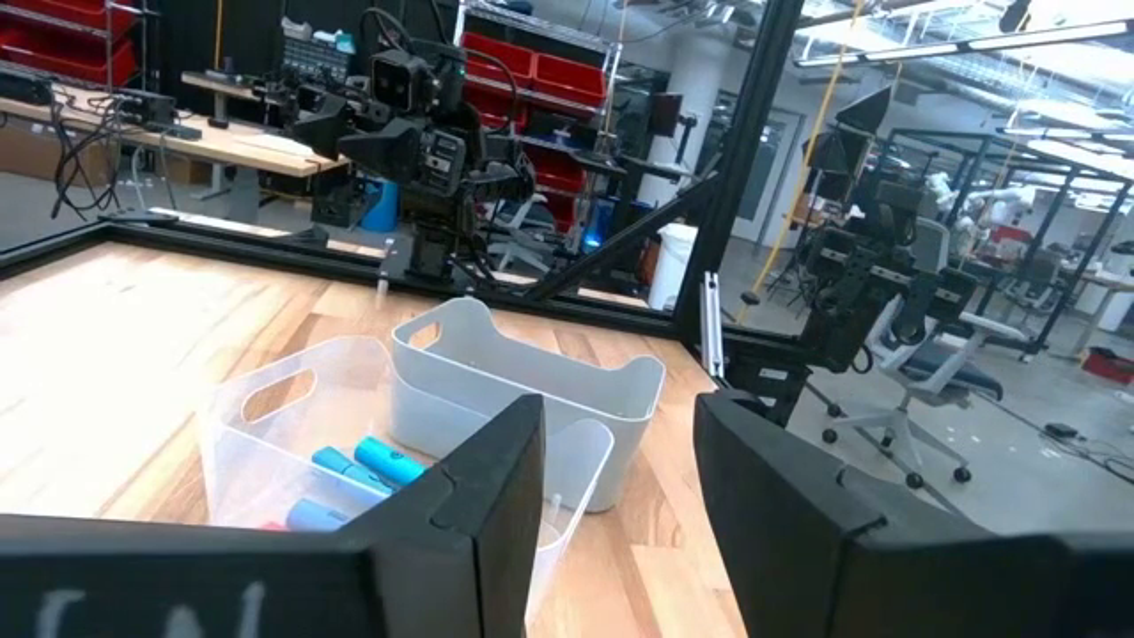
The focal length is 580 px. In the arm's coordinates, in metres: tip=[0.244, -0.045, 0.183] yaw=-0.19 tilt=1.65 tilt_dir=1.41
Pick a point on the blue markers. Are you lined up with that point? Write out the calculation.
Blue markers: at (365, 458)
Where the gripper would land if lowered straight down: below the image
Error right in the image ≈ -0.098 m
Error up in the image ≈ 0.203 m
Image right, in the arm's axes = (cos(yaw), sin(yaw)) = (cos(-0.19), sin(-0.19)) = (0.982, -0.189)
Image up, in the arm's axes = (-sin(yaw), cos(yaw)) = (0.189, 0.982)
Move = error right * image right + error up * image up = -0.098 * (0.982, -0.189) + 0.203 * (0.189, 0.982) = (-0.058, 0.218) m
Target = tip + move = (0.244, -0.045) + (-0.058, 0.218) = (0.186, 0.173) m
Distance to move = sqrt((-0.058)^2 + 0.218^2) = 0.226 m
Lined up (within 0.02 m)? 0.226 >= 0.02, so no
